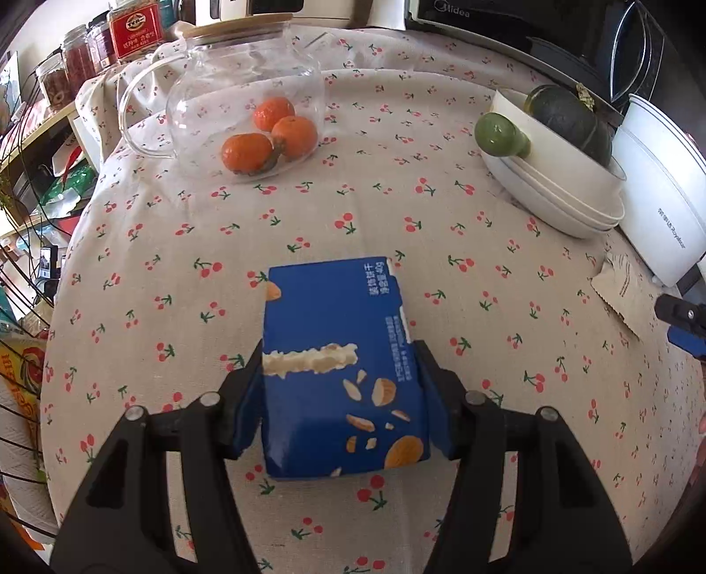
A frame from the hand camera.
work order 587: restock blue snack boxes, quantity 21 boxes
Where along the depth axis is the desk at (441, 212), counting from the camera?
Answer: 0.179 m.
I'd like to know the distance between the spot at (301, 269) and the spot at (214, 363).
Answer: 0.062 m.
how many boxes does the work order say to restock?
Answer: it says to restock 21 boxes.
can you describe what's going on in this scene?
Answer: a black two-fingered gripper is holding a blue box with nuts pictured on it above a table with a patterned cloth. behind it there's a clear glass pitcher with orange fruit inside, and on the right some white bowls holding green produce. a dark microwave-like appliance and a few jars sit toward the back.
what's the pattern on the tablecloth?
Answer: it has little red cherries with green leaves scattered on a pale background.
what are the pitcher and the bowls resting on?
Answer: a table covered with a cloth
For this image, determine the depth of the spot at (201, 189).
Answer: 0.183 m.
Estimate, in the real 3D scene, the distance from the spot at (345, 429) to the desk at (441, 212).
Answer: 0.155 m.
